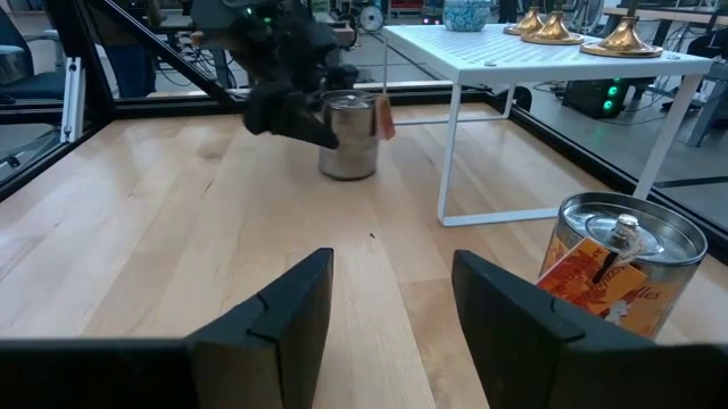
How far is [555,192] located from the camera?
1.398 ft

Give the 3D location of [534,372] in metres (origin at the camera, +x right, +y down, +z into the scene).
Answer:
(0.031, 0.030, 0.066)

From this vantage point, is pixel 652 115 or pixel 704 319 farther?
pixel 652 115

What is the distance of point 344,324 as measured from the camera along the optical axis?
10.47 inches

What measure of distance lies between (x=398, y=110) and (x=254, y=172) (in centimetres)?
33.0

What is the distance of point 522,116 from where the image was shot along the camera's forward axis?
24.33 inches

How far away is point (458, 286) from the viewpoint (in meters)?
0.099

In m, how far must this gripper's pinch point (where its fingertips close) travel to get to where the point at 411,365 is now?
0.155

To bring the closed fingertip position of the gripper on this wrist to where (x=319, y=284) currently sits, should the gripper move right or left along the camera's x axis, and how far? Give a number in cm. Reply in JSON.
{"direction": "left", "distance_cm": 2.0}

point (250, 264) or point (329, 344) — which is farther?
point (250, 264)

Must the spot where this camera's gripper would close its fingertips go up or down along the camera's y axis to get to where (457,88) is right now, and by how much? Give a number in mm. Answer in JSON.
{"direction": "up", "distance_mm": 113}

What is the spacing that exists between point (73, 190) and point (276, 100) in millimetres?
277

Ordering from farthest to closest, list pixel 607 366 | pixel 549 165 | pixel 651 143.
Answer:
1. pixel 651 143
2. pixel 549 165
3. pixel 607 366

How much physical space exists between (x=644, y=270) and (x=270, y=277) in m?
0.254

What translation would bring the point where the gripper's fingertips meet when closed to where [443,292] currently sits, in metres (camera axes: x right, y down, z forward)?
(0.054, 0.052, 0.183)

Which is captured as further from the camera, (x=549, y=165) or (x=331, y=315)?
(x=549, y=165)

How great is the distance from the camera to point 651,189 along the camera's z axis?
0.397 meters

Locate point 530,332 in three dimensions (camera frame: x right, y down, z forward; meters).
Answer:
(0.031, 0.023, 0.066)

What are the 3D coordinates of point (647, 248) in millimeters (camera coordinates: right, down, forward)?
(159, 25, 203)

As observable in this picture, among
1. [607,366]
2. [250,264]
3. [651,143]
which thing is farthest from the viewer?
[651,143]

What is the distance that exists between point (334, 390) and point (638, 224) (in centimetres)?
21.0

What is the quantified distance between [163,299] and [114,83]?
0.598 m

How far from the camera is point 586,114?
3.338 meters

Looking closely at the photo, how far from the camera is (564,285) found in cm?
20.9

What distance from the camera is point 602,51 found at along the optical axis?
334 millimetres

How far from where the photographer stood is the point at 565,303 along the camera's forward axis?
0.233 ft

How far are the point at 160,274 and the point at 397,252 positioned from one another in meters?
0.206
